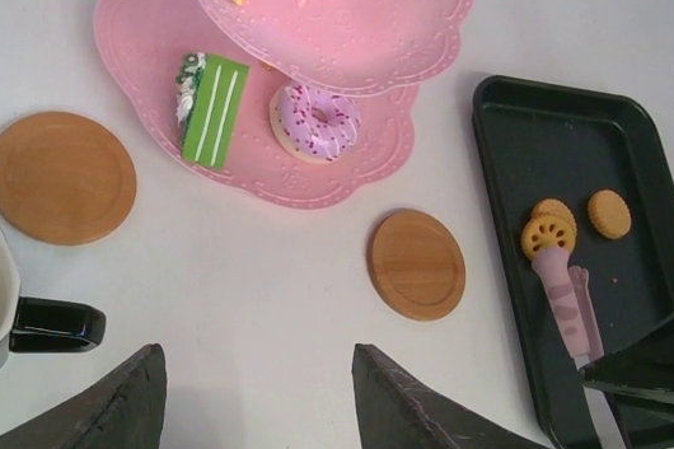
Prompt: I'm trying to figure out which is farther from the gripper's fingertips, the pink donut or the green cake slice. Which is it?
Response: The pink donut

Prompt: In this photo, is the brown coaster located at (57, 167) on the left or the right side of the gripper?
Response: Left

